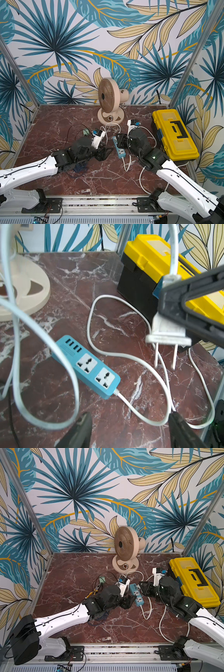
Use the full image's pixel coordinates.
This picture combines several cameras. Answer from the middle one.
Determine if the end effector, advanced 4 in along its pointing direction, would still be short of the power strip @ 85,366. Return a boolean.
True
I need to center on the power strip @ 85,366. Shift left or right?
left
